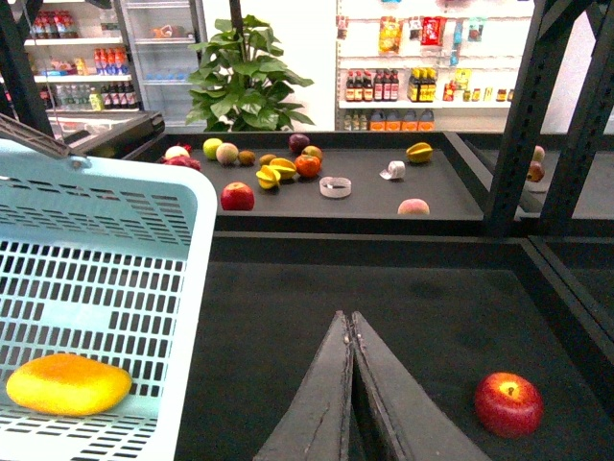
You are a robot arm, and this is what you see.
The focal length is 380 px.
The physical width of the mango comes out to 6.6 cm.
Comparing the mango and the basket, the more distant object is the mango.
